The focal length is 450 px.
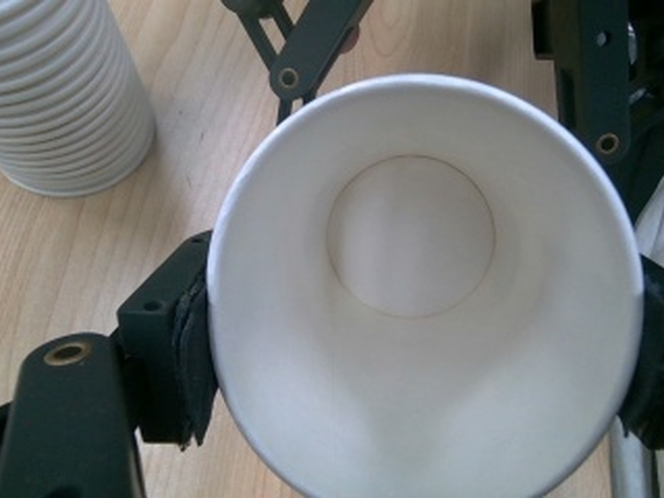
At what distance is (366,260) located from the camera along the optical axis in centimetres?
12.3

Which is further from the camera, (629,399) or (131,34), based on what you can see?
(131,34)

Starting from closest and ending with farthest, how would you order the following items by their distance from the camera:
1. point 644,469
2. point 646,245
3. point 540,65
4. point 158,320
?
point 158,320
point 644,469
point 646,245
point 540,65

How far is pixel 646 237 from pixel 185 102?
9.54 inches

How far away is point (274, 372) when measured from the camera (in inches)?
3.28

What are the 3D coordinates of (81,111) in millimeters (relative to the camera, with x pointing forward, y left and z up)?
(165, 90, 50)

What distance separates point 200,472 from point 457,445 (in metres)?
0.126

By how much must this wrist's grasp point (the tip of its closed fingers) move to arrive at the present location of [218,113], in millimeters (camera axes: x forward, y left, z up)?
(114, 71, 74)

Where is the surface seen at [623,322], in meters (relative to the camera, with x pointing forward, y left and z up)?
(0.065, -0.043, -0.011)

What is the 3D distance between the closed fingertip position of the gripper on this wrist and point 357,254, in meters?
0.013

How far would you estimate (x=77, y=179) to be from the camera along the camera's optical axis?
0.635ft

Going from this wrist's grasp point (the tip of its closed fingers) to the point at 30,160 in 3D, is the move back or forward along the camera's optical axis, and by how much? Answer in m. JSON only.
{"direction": "forward", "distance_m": 0.065}

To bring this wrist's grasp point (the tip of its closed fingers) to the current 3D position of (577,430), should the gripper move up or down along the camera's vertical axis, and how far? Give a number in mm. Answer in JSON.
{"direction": "down", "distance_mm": 22}

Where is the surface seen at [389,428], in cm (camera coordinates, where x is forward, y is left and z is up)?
(8.5, -1.1, -3.4)

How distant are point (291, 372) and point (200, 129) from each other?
0.168m

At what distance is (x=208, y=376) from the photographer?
75 millimetres

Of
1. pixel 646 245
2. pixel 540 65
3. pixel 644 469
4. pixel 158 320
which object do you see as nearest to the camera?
pixel 158 320

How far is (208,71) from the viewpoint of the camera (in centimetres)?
23.4

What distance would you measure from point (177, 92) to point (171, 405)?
0.648 ft

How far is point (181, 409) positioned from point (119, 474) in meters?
0.021

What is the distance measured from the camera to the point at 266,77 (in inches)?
9.30

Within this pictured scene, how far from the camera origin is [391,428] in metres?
0.085

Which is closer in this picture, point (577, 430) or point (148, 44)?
point (577, 430)

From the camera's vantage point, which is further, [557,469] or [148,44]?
[148,44]

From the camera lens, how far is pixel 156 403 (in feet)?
0.222

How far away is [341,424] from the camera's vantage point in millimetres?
84

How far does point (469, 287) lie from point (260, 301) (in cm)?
5.9
